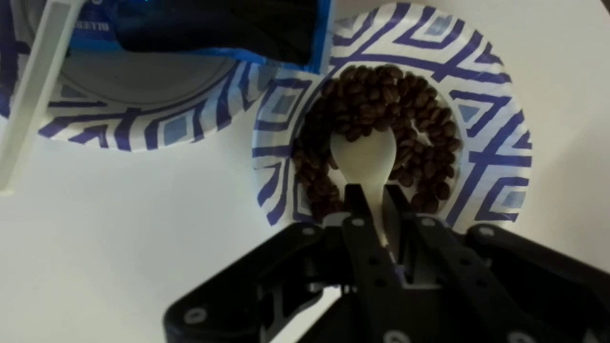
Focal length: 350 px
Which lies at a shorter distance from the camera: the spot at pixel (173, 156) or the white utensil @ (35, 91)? The white utensil @ (35, 91)
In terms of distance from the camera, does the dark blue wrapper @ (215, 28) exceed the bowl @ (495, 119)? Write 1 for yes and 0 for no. 0
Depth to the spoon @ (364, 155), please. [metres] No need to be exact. 0.19 metres
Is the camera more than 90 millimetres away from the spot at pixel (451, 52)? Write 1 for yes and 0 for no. 1
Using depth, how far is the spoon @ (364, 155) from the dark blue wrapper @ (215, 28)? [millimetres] 94 millimetres
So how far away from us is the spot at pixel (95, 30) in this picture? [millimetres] 151 millimetres
